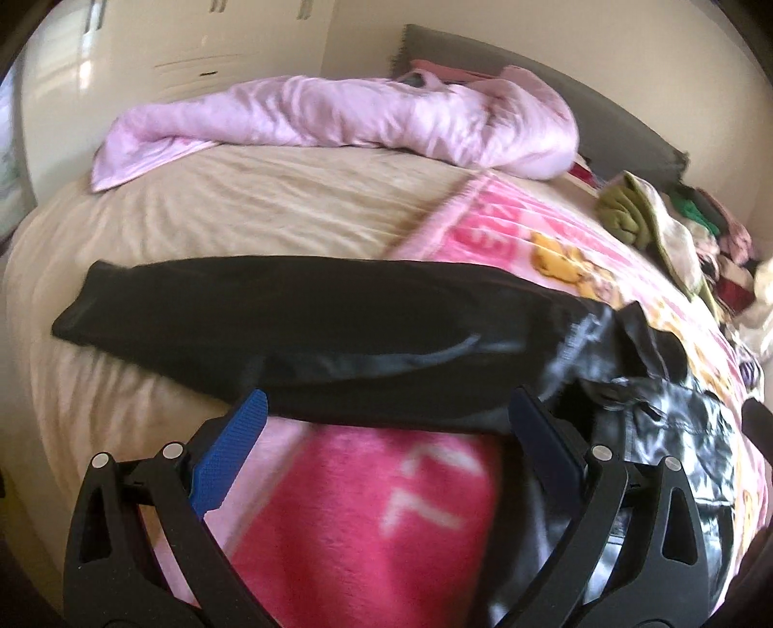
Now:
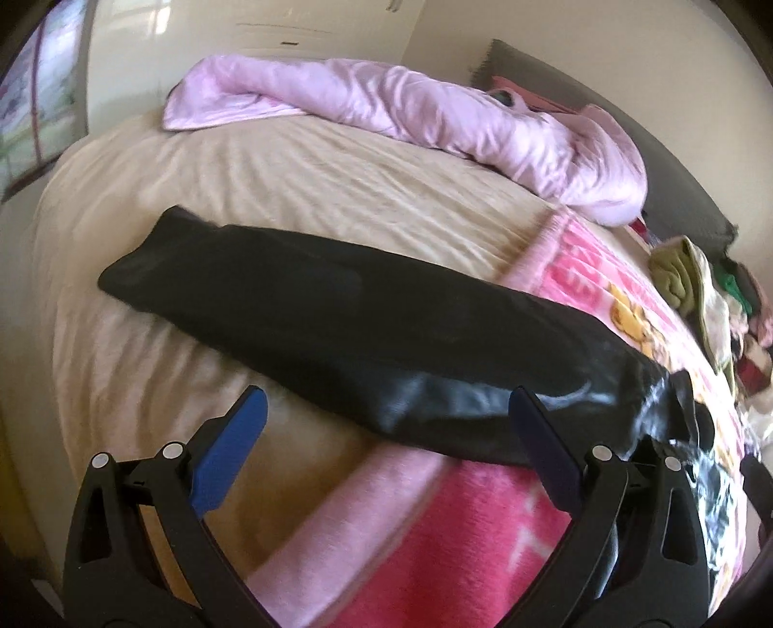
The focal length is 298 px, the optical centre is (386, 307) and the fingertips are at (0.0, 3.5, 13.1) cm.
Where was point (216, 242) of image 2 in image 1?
[127, 281]
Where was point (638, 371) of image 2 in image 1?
[552, 313]
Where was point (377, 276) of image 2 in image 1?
[258, 279]
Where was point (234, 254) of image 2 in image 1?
[140, 287]
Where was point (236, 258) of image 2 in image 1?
[138, 291]
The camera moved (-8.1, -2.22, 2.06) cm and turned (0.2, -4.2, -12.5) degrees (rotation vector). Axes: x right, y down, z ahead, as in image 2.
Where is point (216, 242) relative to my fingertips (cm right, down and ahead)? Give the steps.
Same point in image 1: (127, 281)
Lens distortion: too large to triangulate
Depth: about 16.9 cm
Right of the camera: about -11.1 cm
Down from the camera: about -4.2 cm
From the fingertips = (right, down, depth) - fingertips = (-11.1, -4.2, 16.9) - (0.0, 3.5, 13.1) = (-11.1, -7.7, 3.8) cm
Between the fingers? no
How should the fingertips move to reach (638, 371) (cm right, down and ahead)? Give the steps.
Same point in image 1: (552, 313)
Lens distortion: too large to triangulate
Depth: about 20.8 cm
Right of the camera: about 24.7 cm
Down from the camera: about 6.3 cm
From the fingertips = (right, down, depth) - fingertips = (24.7, 6.3, 20.8) - (0.0, 3.5, 13.1) = (24.7, 2.8, 7.7) cm
Between the fingers? no
